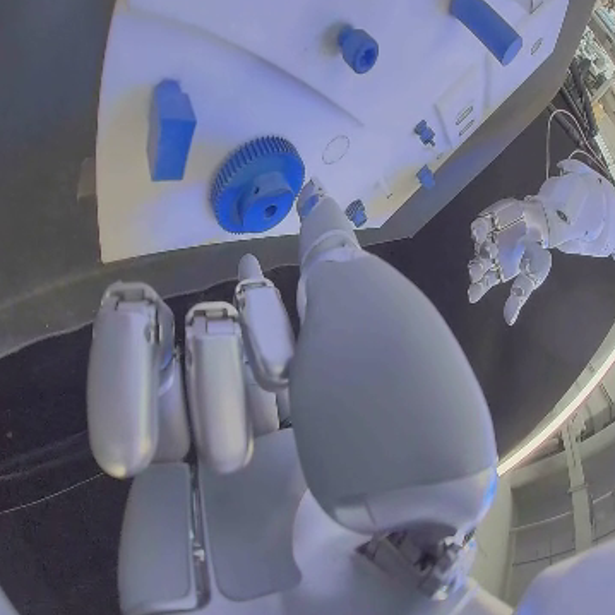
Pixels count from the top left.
Could you tell me how far apart pixel x=194, y=283 and pixel x=386, y=53 really are in centimeters?
20.6 centimeters
Could you tell me how far apart pixel x=292, y=134 and pixel x=161, y=158 really are in centimeters?
8.1 centimeters
Could you tell me how far apart pixel x=257, y=206 and pixel x=420, y=170 really are in centimeters?
25.5 centimeters
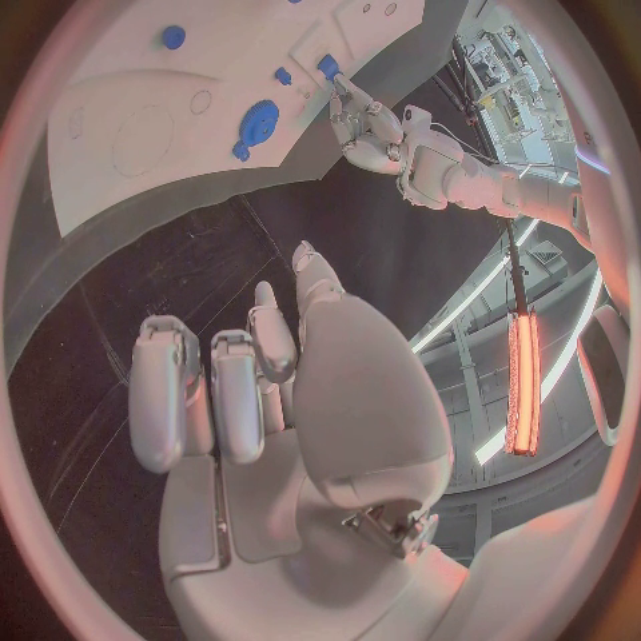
Could you tell me how far apart pixel x=178, y=156 and pixel x=166, y=283 really are in centimeters?
60.3 centimeters
Could you tell me how far apart pixel x=461, y=452 and pixel x=255, y=200 really are in centimeters?
339.3 centimeters
Could you tell me how far apart pixel x=223, y=305 and pixel x=230, y=317 really are in centimeters?
5.3 centimeters
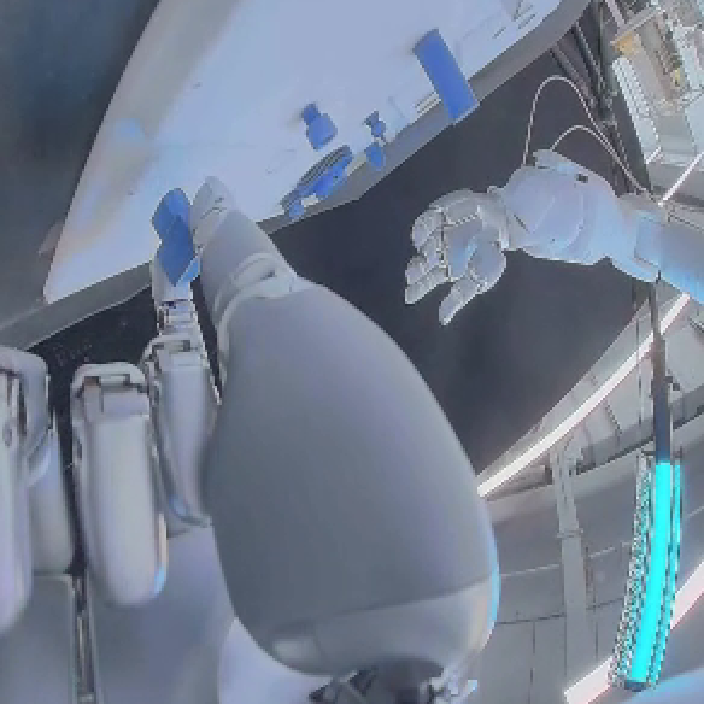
Could you tell me how far apart pixel x=172, y=68 and pixel x=259, y=80 really are in centimeters?
3.1 centimeters
Could you tell me how far apart pixel x=345, y=66 and pixel x=215, y=102 really are in centimeters?
6.3 centimeters
Could you tell me how far apart pixel x=97, y=191 and pixel x=280, y=97 really are in centimeters?
7.6 centimeters
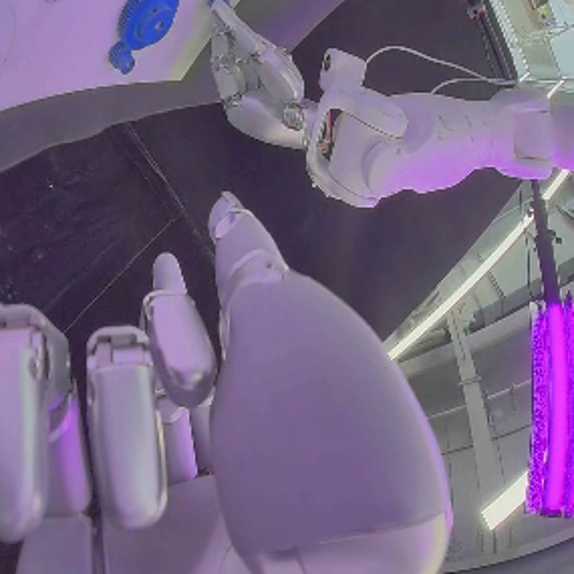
Could you tell me how far apart pixel x=139, y=170 and pixel x=109, y=291 really are in centimeters?
37.9 centimeters
Could you tell me how far apart pixel x=45, y=131 and pixel x=331, y=240 really are in centimeters?
105.4 centimeters
Could you tell me how far apart pixel x=456, y=226 and pixel x=23, y=208 really are in centimeters?
172.0 centimeters
